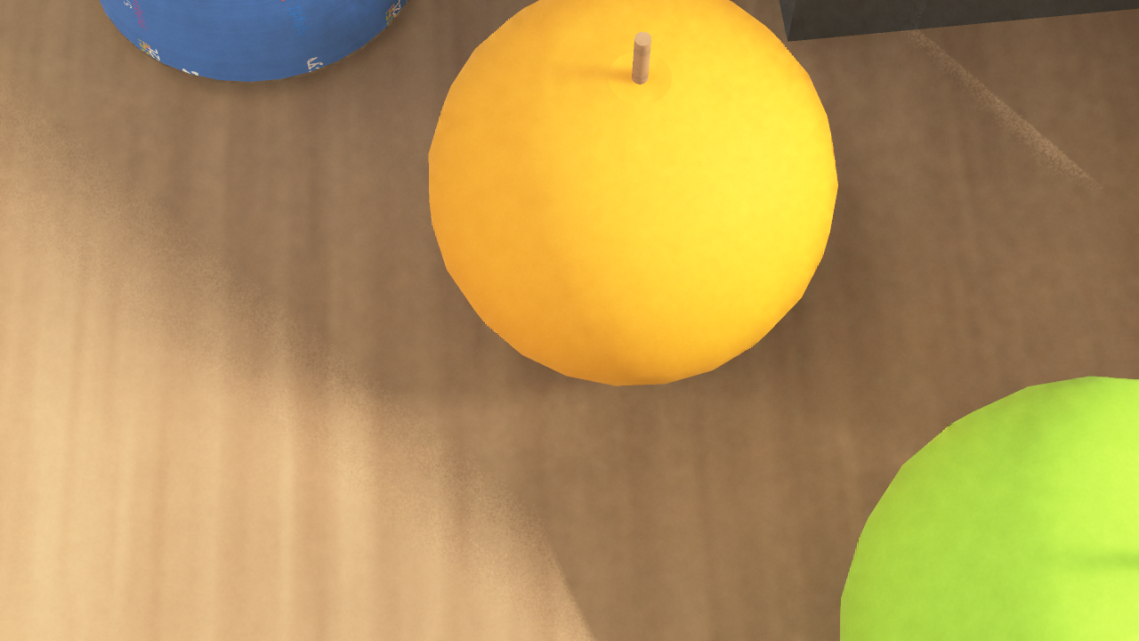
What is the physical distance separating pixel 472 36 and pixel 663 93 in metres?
0.089

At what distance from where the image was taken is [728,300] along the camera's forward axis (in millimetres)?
284

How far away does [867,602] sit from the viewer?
26.0 centimetres

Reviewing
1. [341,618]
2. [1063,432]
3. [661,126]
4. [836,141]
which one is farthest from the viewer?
[836,141]

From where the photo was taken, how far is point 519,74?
28.5cm

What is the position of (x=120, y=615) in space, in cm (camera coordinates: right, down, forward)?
(-7.5, 4.9, 30.6)

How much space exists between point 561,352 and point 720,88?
1.92 inches

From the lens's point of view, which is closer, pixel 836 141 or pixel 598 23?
pixel 598 23

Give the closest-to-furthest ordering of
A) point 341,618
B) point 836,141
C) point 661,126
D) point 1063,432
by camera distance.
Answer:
1. point 1063,432
2. point 661,126
3. point 341,618
4. point 836,141

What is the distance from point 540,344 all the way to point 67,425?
8.9 cm

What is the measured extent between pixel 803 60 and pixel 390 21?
0.080 m

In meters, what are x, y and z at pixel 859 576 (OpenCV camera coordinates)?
(0.042, 0.037, 0.264)

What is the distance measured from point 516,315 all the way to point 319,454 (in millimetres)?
52

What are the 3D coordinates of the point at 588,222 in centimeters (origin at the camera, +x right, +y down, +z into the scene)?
(0.3, -1.5, 27.6)

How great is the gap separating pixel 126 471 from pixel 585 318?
90mm

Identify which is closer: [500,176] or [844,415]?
[500,176]

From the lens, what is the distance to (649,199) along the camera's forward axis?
275mm

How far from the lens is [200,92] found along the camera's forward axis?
35.2 centimetres

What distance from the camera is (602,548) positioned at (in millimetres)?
312

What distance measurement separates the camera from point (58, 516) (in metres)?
0.314

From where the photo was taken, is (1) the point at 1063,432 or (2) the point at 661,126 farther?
(2) the point at 661,126

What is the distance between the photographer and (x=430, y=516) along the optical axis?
1.032 feet

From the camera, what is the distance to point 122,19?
0.345m
